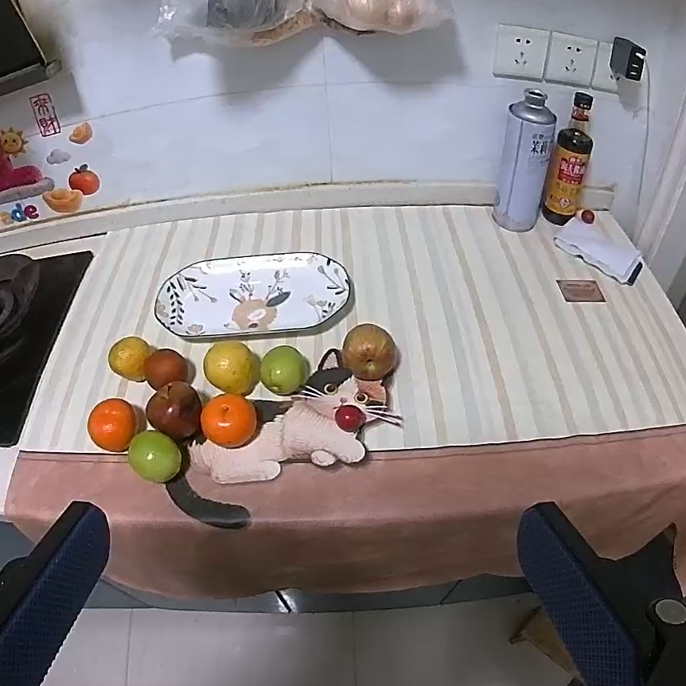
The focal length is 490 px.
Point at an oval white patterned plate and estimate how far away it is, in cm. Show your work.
Position in the image: (286, 293)
Opposite edges: (154, 304), (350, 287)
Apparent size = √((350 − 154)² + (304 − 287)²) = 197 px
Physical size ≈ 28.6 cm
Distance from the camera = focal length × physical size / apparent size = 490 × 28.6 / 197 = 71.1 cm
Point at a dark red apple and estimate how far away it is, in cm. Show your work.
Position in the image: (172, 411)
Opposite edges: (152, 395), (199, 421)
Apparent size = √((199 − 152)² + (421 − 395)²) = 54 px
Physical size ≈ 6.3 cm
Distance from the camera = focal length × physical size / apparent size = 490 × 6.3 / 54 = 57.2 cm
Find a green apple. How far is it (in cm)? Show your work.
Position in the image: (282, 372)
Opposite edges: (266, 353), (300, 387)
Apparent size = √((300 − 266)² + (387 − 353)²) = 48 px
Physical size ≈ 5.7 cm
Distance from the camera = focal length × physical size / apparent size = 490 × 5.7 / 48 = 58.2 cm
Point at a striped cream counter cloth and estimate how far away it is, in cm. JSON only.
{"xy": [525, 396], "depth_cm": 57.7}
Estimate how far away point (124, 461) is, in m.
0.562
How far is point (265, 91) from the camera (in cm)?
68.4
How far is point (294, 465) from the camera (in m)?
0.545
